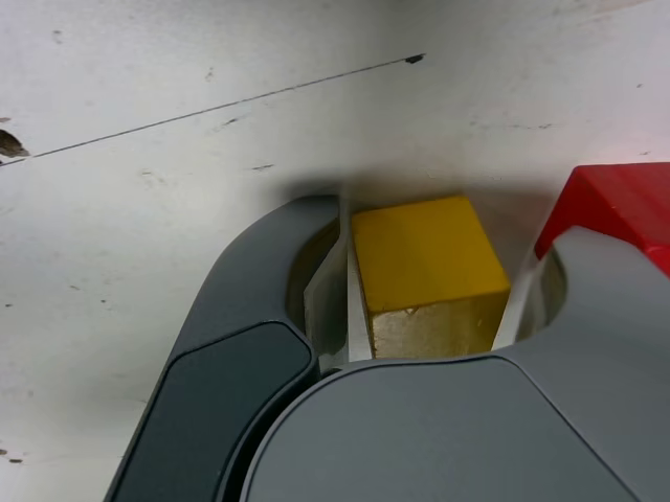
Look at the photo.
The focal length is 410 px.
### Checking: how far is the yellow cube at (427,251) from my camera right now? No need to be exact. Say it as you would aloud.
twelve centimetres

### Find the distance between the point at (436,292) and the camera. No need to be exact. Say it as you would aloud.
eleven centimetres

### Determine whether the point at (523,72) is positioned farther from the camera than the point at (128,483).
yep

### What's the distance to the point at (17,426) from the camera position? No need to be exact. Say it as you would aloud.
twenty-one centimetres

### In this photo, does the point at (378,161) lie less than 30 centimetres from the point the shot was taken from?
yep

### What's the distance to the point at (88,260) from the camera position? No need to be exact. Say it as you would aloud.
thirteen centimetres

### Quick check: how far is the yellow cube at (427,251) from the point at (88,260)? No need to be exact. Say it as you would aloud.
eleven centimetres

